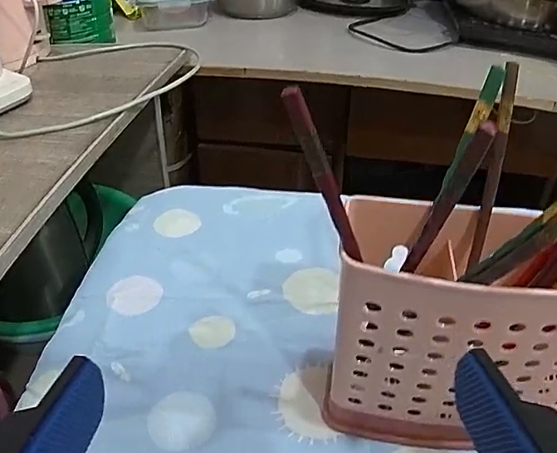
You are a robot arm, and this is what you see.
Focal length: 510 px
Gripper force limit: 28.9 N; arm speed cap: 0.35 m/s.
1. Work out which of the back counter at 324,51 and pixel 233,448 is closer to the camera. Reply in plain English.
Of the back counter at 324,51 and pixel 233,448, the camera is closer to pixel 233,448.
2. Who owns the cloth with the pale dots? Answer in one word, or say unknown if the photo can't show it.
Unknown
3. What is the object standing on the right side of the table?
It is a pink plastic holder with holes in its sides and several sticks standing in it.
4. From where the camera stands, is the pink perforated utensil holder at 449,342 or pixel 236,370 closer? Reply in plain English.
For the pink perforated utensil holder at 449,342 versus pixel 236,370, closer to the camera is the pink perforated utensil holder at 449,342.
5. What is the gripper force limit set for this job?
28.9 N
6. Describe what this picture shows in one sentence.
A gripper's two blue-padded fingers reach over a table with a light blue spotted cloth and a pink holder of sticks, with counters and kitchen items behind.
